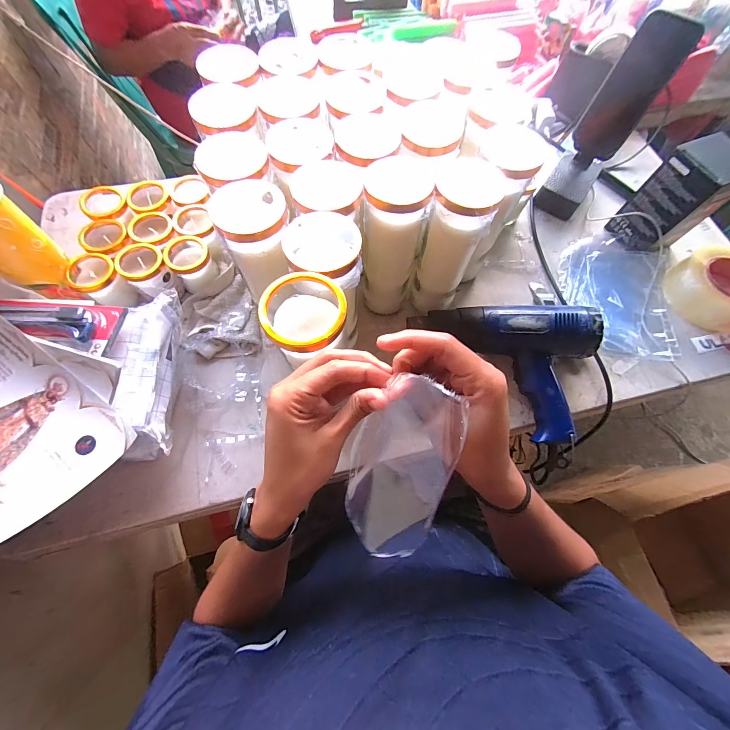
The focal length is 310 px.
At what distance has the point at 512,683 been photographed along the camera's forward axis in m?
0.185

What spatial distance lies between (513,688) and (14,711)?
62.1cm

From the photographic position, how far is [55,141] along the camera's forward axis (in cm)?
78.5

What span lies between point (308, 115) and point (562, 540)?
55.1cm

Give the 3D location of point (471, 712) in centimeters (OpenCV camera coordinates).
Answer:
(5.8, 18.9, 16.8)

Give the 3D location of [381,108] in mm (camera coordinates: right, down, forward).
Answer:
(20, -307, 371)

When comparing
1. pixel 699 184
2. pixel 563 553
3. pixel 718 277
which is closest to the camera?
pixel 563 553

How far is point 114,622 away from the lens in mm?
588

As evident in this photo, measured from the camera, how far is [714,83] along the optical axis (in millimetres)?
757

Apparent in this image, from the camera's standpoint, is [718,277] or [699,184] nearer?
[699,184]

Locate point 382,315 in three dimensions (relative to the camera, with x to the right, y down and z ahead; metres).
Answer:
(0.029, -0.081, 0.502)

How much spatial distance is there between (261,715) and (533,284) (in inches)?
23.68

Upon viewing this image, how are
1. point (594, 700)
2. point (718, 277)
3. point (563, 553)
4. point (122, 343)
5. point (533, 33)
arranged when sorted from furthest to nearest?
point (533, 33) > point (718, 277) > point (122, 343) > point (563, 553) > point (594, 700)

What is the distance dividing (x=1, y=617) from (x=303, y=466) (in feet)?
1.707

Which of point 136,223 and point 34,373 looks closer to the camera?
point 34,373

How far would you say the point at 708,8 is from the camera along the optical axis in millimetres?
705

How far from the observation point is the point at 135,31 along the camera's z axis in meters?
0.823

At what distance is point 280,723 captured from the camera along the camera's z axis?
0.175 metres

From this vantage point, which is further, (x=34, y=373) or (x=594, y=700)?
(x=34, y=373)

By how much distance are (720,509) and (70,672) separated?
1474 millimetres

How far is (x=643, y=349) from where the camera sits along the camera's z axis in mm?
461

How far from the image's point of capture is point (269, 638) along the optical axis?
0.261m

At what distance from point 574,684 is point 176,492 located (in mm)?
417
